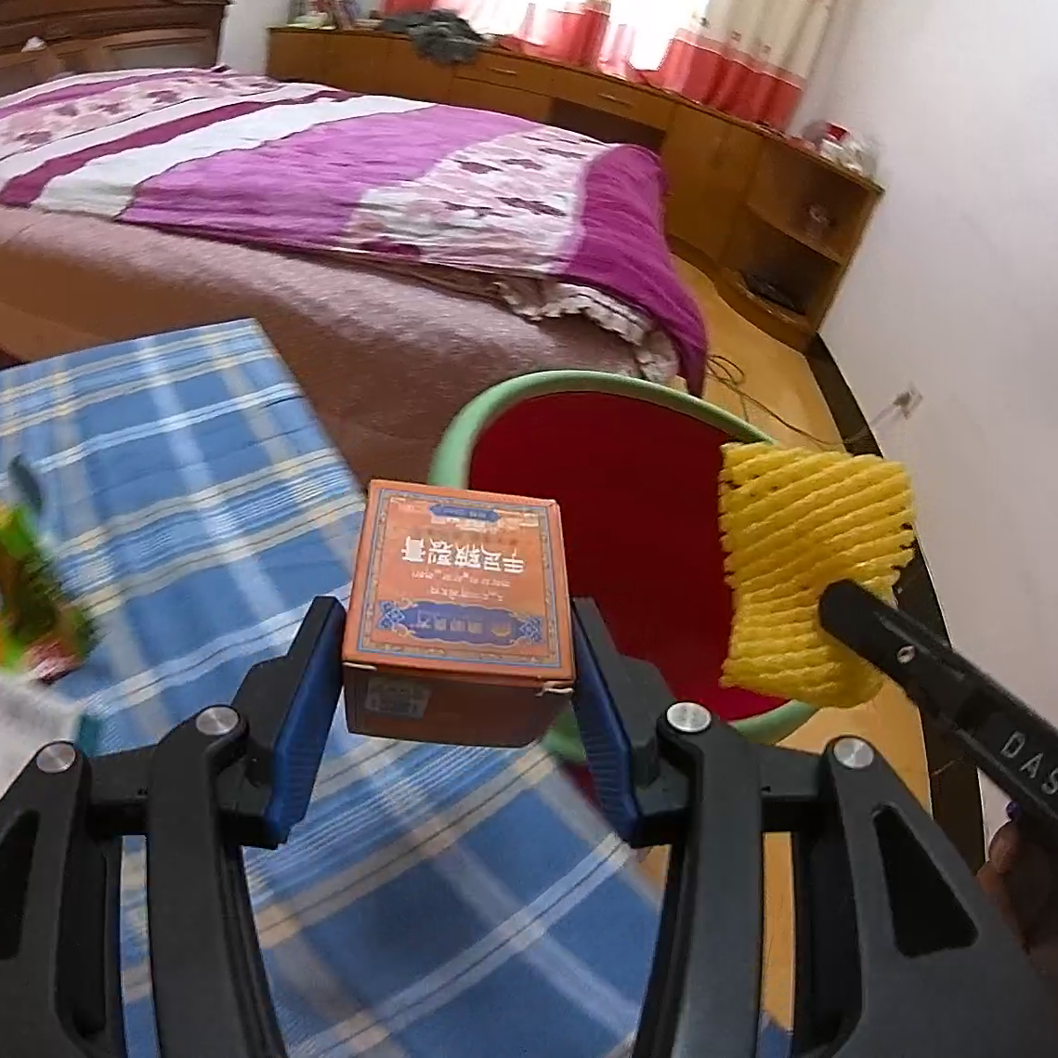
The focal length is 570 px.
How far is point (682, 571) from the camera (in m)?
0.412
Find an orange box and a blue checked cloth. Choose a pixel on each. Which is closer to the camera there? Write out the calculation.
Orange box: pixel (459, 611), depth ≈ 10.8 cm
Blue checked cloth: pixel (449, 905), depth ≈ 15.1 cm
Comparison: 10.8 < 15.1
Closer: orange box
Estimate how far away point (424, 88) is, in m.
2.539
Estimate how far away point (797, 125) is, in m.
2.316
